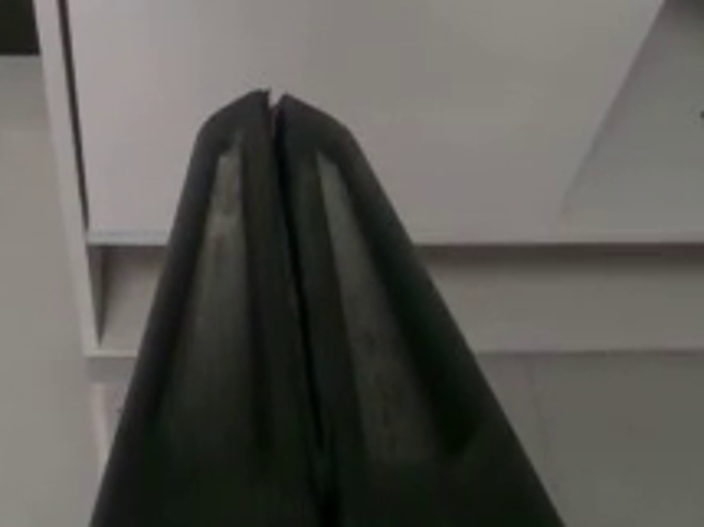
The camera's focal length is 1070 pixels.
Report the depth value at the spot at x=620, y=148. ~48.6 cm
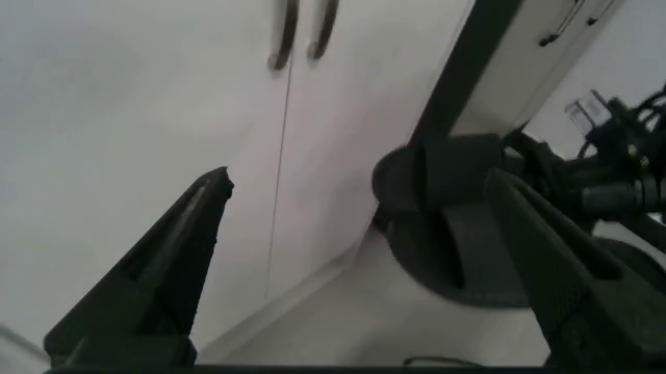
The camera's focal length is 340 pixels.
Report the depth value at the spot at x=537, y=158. ~32.6 cm
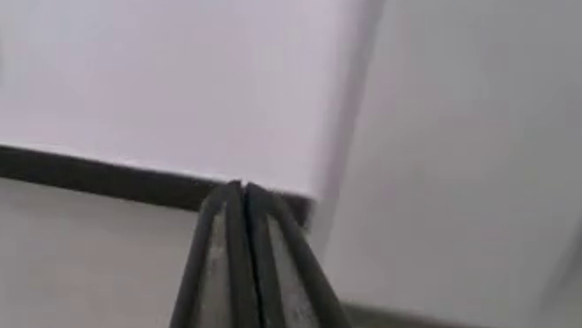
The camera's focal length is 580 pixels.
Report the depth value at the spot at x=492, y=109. ~44.4 cm
